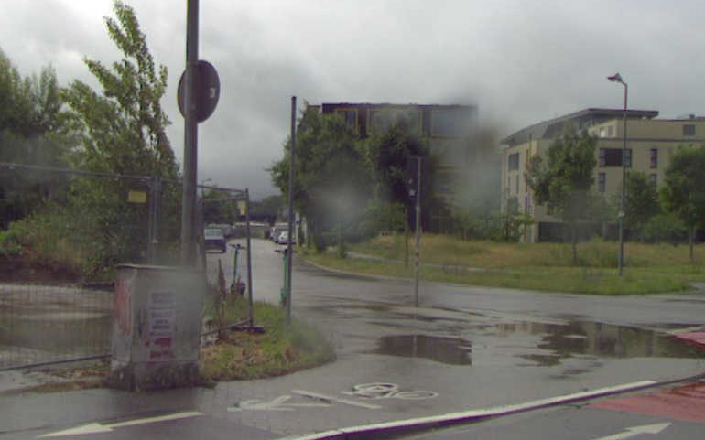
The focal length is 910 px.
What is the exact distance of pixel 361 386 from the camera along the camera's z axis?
879 centimetres

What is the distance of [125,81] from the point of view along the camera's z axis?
19.7 metres

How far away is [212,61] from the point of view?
874 centimetres

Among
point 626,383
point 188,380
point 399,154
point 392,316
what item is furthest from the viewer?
point 399,154

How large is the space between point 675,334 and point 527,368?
6058mm

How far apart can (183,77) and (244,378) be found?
115 inches

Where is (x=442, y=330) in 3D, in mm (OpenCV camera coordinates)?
(1384, 1702, 14866)

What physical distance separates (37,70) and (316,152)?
15.1 meters

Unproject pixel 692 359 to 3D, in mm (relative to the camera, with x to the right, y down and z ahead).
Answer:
(4231, 1705, 12309)

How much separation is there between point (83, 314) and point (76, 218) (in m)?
13.0

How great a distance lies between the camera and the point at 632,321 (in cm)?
1776

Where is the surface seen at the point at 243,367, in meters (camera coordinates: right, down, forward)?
(-1.10, 1.42, 9.01)

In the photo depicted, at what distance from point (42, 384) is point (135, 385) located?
964 mm

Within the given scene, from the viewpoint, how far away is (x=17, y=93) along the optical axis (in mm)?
39663

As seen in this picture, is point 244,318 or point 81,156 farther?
point 81,156

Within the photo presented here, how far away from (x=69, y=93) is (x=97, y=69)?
0.91 m

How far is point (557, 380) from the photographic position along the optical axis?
9.80 metres

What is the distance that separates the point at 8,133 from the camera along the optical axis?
3510cm

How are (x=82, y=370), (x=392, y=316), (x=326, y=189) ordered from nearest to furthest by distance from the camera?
(x=82, y=370) < (x=392, y=316) < (x=326, y=189)

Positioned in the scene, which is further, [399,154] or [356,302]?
[399,154]

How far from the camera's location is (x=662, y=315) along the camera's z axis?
19.3 meters

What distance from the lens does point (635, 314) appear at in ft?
63.7

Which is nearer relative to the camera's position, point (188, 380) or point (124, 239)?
point (188, 380)
